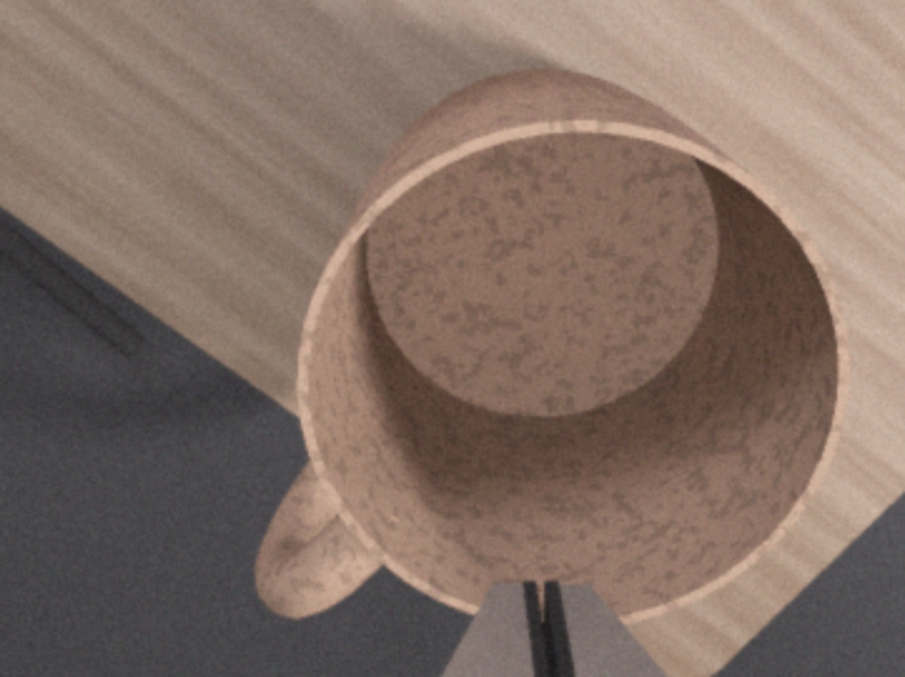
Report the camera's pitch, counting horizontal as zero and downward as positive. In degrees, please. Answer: 69 deg
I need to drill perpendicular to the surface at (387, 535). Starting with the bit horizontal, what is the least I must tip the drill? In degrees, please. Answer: 1 deg
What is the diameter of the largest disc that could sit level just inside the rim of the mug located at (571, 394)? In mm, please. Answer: 69 millimeters
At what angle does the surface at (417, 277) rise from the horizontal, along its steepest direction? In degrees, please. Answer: 0 deg
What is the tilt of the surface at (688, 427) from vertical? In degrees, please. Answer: 2 deg
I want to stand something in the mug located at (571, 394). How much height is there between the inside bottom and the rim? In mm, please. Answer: 64 millimeters
